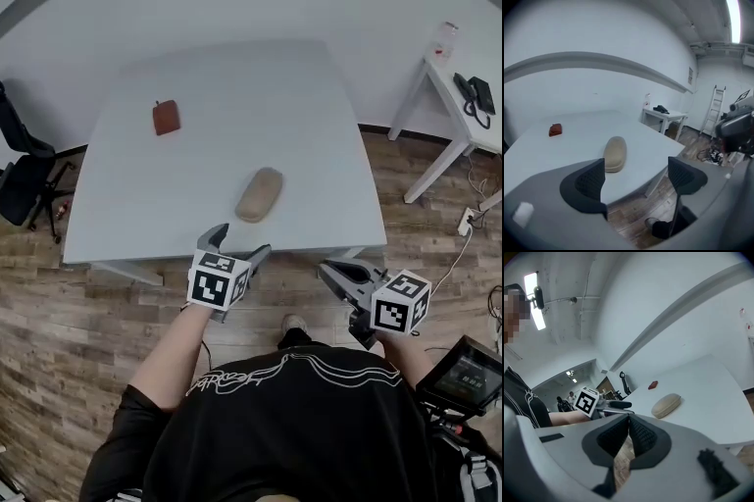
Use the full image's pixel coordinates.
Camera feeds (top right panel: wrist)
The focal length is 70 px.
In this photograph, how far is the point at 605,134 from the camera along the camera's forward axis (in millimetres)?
442

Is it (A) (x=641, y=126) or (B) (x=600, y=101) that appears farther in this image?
(B) (x=600, y=101)

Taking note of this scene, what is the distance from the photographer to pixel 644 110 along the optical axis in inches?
56.86

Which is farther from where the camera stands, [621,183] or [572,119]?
[572,119]

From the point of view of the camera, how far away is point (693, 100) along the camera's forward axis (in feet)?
7.563

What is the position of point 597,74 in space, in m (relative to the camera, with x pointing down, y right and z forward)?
(-0.673, -0.446, 0.856)

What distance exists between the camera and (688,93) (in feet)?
6.859

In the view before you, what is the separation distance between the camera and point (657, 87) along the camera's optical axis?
4.630ft

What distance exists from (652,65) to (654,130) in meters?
1.173

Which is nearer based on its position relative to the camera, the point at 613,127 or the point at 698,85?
the point at 613,127

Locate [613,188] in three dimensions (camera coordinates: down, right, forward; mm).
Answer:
(171, -45, 164)

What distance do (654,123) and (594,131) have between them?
1.611 m

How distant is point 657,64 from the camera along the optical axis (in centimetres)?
103.0

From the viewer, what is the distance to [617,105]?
1.169 meters

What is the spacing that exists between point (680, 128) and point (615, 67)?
5.845 feet

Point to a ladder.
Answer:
[714, 115]

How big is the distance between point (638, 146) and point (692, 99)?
3439mm

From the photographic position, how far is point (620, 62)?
0.912 m
